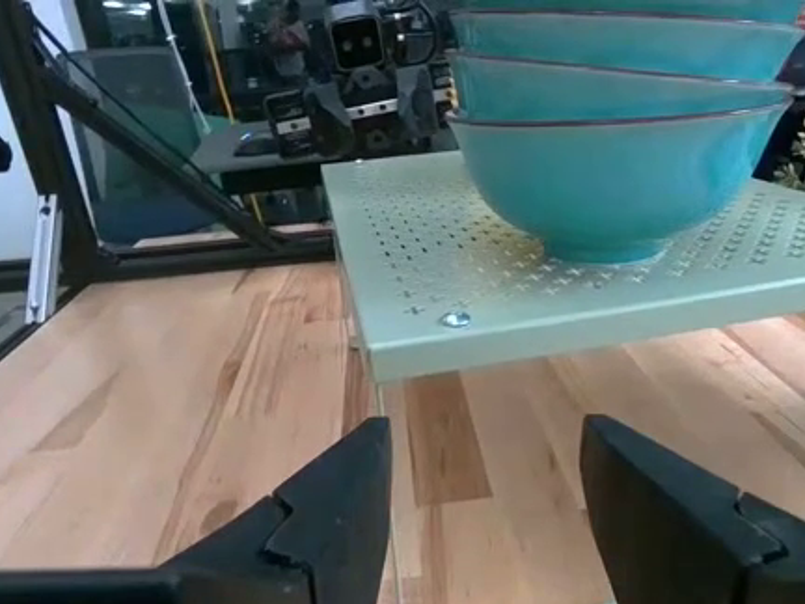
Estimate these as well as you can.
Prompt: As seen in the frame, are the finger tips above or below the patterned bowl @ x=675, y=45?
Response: The finger tips appear below the patterned bowl @ x=675, y=45 in the frame.

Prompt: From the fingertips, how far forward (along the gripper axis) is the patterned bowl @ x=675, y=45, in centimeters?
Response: Projected onto the approach axis, the distance from the fingertips to the patterned bowl @ x=675, y=45 comes to 8.8 centimeters.

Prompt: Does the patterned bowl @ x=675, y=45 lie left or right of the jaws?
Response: In the photo, the patterned bowl @ x=675, y=45 is found to the right of the gripper.

